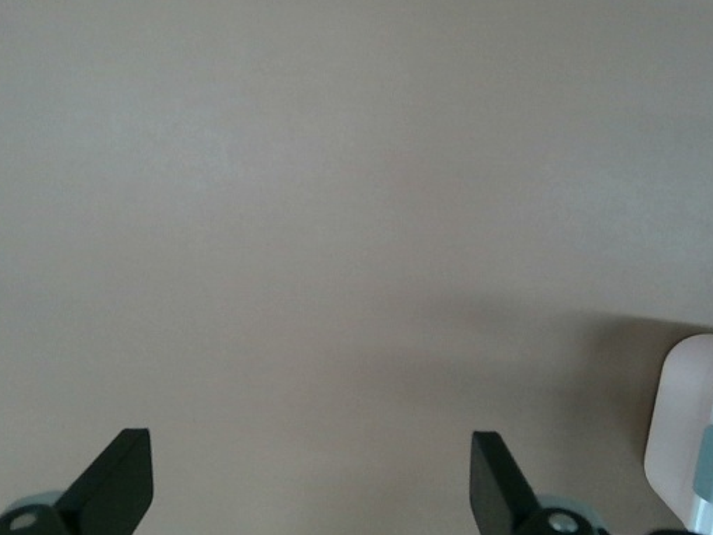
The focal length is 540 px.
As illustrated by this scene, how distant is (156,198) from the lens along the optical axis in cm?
60.6

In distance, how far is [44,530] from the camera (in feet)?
0.345

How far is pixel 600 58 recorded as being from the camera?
1.949ft

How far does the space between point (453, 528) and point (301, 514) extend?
179 mm

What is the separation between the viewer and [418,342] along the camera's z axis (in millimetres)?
624

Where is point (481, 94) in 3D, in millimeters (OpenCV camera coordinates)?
(137, -191, 597)

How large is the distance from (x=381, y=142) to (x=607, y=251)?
11.10 inches

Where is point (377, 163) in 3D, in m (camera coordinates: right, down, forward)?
(0.023, -0.116, 0.604)

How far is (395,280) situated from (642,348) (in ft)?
0.960

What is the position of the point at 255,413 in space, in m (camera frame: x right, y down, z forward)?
(-0.117, 0.170, 0.631)

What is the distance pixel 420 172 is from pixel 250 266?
8.63 inches

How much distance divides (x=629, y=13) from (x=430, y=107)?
0.239 m

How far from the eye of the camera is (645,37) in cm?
59.2

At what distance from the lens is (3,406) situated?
0.628 metres

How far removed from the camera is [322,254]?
613mm

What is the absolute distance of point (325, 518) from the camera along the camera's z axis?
0.643 m

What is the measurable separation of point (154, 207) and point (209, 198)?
6.3 centimetres

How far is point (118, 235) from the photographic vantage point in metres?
0.610
